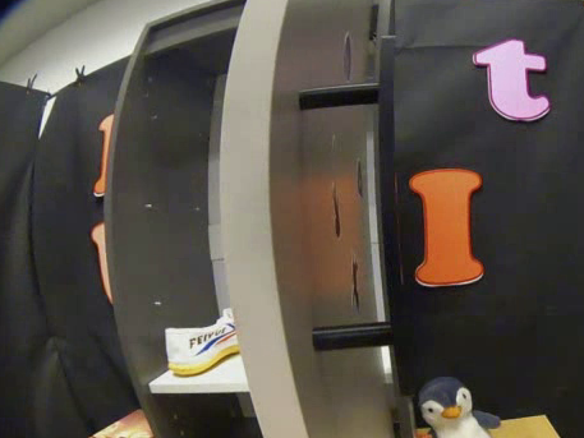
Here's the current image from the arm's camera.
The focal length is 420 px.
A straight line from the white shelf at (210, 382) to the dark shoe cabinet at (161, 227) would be 28 cm long.
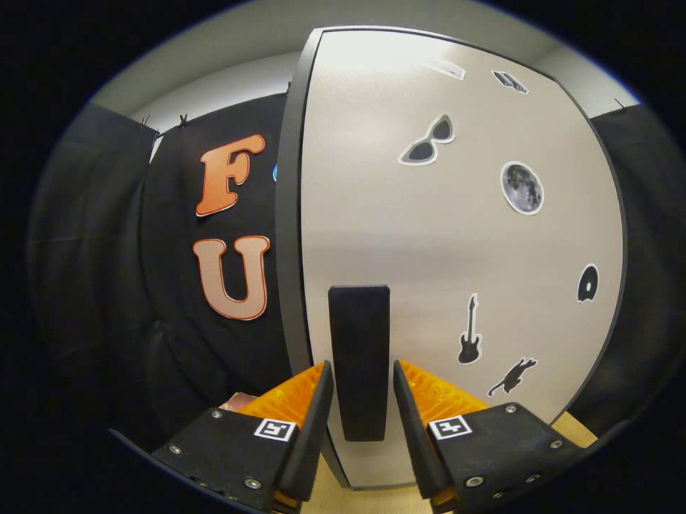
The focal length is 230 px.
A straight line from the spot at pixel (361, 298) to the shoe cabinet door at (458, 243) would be 7 cm long.
